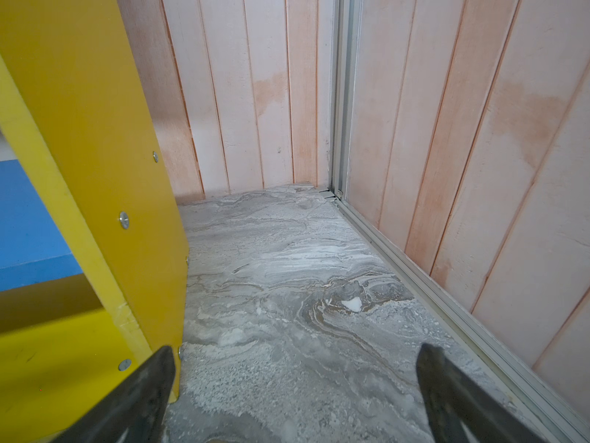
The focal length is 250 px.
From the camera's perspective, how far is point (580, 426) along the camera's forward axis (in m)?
0.208

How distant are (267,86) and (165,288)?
0.359 meters

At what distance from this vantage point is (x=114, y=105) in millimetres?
182

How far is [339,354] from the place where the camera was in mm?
230

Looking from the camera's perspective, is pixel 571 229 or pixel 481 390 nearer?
pixel 481 390

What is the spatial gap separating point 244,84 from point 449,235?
39.3cm

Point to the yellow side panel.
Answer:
[104, 154]

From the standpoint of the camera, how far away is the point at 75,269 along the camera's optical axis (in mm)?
133

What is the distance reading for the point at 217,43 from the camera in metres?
0.395

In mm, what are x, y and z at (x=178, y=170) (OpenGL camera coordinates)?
(-216, 88, -462)

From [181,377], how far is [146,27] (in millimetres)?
439

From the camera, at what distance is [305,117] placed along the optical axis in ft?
1.581

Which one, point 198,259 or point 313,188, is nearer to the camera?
point 198,259

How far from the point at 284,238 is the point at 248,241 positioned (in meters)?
0.054

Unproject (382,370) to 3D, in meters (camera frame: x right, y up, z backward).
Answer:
(0.077, -0.122, -0.217)

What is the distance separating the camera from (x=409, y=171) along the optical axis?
0.372m

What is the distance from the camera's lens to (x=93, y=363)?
0.220m

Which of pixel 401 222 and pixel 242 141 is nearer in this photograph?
pixel 401 222
